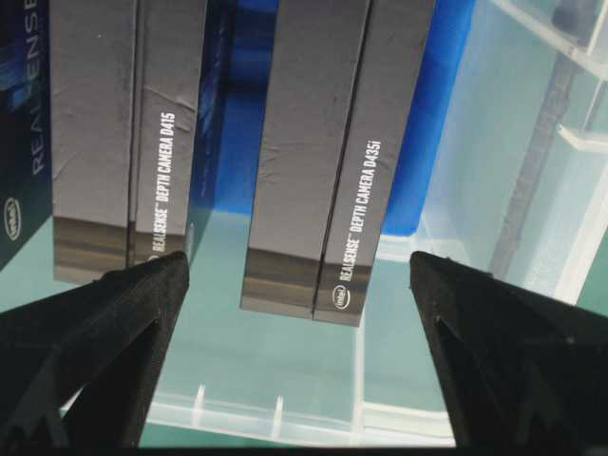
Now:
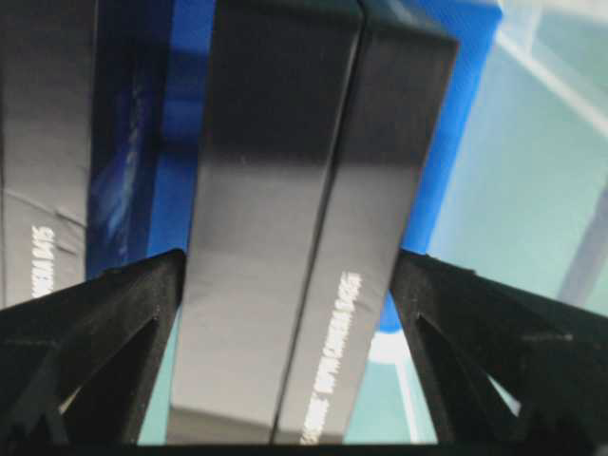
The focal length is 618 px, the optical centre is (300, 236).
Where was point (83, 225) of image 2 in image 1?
[194, 111]
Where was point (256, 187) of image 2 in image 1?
[310, 78]
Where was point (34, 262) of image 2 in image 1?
[161, 139]
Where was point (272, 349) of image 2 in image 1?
[320, 200]
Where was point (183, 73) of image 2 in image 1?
[247, 27]
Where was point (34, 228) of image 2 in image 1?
[162, 114]
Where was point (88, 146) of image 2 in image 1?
[200, 55]
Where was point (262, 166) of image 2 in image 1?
[314, 63]
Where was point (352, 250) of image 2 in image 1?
[374, 122]
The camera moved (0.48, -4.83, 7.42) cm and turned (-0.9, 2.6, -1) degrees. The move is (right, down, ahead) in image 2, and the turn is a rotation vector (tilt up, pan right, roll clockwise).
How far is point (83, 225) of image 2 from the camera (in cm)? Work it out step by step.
Same point in image 1: (194, 111)
Lens distortion: small
Corrected for the turn = (194, 111) rotated by (0.9, -2.6, 1) degrees = (167, 98)
Disparity in y = 98 − 225 = -127 px
Pixels from centre = 98 − 236 = -138 px
Depth = (focal length × move down − pixels from centre × move ahead) / disparity = (618 × (-4.83) − (-138) × 7.42) / (-127) = (-2984.94 − (-1023.96)) / (-127) = -1960.98 / (-127) = 15.4 cm
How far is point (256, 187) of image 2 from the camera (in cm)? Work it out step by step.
Same point in image 1: (310, 78)
Lens distortion: small
Corrected for the turn = (310, 78) rotated by (0.9, -2.6, 1) degrees = (285, 68)
Disparity in y = 68 − 187 = -119 px
Pixels from centre = 68 − 236 = -168 px
Depth = (focal length × move down − pixels from centre × move ahead) / disparity = (618 × (-4.83) − (-168) × 7.42) / (-119) = (-2984.94 − (-1246.56)) / (-119) = -1738.38 / (-119) = 14.6 cm
